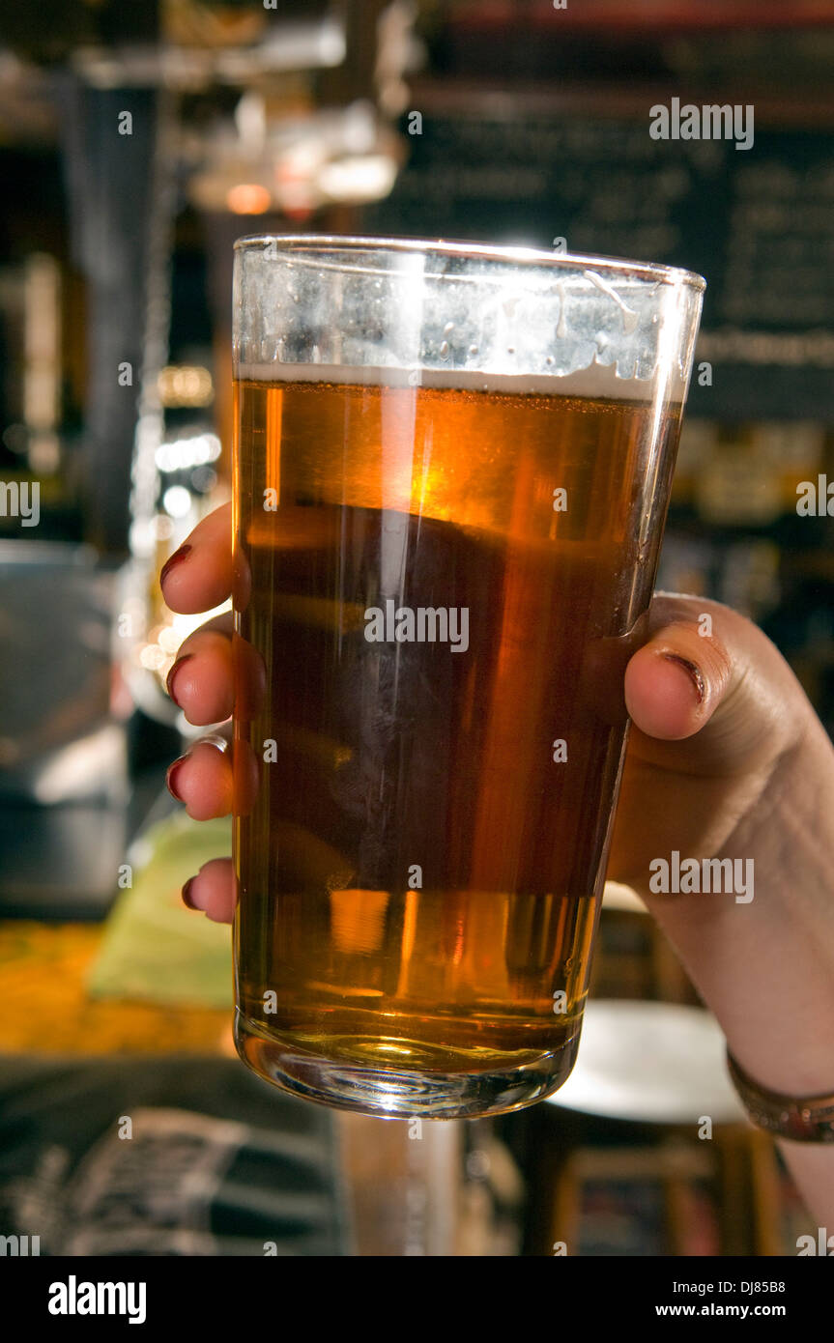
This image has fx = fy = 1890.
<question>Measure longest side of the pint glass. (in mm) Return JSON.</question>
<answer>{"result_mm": 159}</answer>
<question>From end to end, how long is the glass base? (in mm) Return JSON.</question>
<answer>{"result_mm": 60}</answer>
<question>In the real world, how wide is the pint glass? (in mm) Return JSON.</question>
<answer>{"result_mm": 71}</answer>
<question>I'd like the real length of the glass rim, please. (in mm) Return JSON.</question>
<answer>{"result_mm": 83}</answer>
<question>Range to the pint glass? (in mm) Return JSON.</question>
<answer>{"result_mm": 342}</answer>
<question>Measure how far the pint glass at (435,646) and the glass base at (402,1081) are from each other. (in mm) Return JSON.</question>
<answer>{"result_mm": 80}</answer>
